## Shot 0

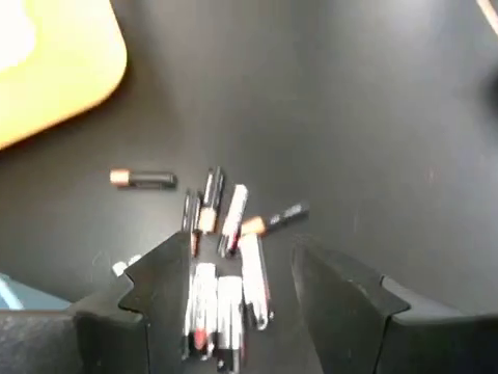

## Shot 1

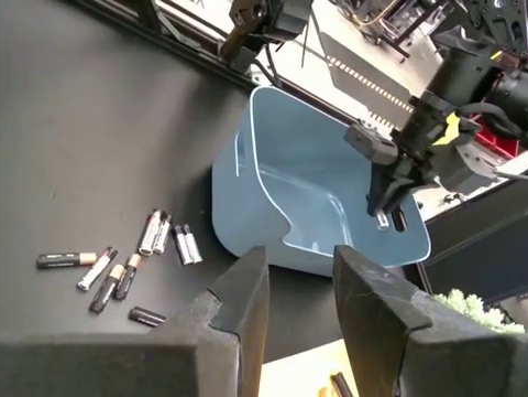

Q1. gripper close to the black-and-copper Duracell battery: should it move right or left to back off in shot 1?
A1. Right

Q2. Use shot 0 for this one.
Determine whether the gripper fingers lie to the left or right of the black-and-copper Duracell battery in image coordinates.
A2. Right

